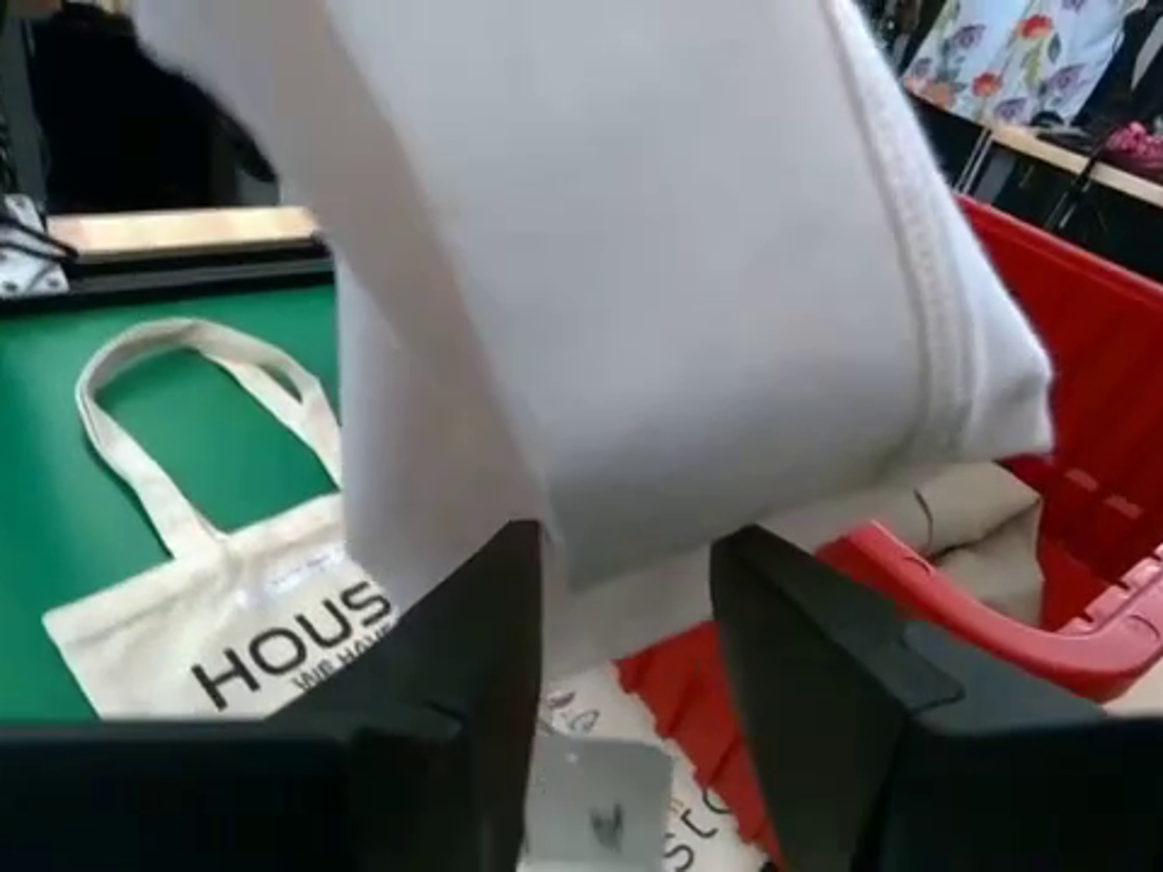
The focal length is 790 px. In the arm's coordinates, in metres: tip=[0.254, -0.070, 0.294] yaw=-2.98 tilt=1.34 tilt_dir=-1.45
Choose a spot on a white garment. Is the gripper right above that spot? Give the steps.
White garment: pixel (686, 335)
Going straight down, the gripper lands at: (618, 569)
Error right in the picture ≈ 0.001 m
Error up in the picture ≈ 0.008 m
Picture right, in the arm's axes = (cos(yaw), sin(yaw)) = (cos(-2.98), sin(-2.98)) = (-0.987, -0.161)
Picture up, in the arm's axes = (-sin(yaw), cos(yaw)) = (0.161, -0.987)
Move = error right · picture right + error up · picture up = 0.001 · (-0.987, -0.161) + 0.008 · (0.161, -0.987) = (0.000, -0.008) m
Goal = tip + move = (0.254, -0.070) + (0.000, -0.008) = (0.254, -0.078) m
Distance to move = √(0.000² + (-0.008)²) = 0.008 m
Lined up (within 0.02 m)? 0.008 < 0.02, so yes
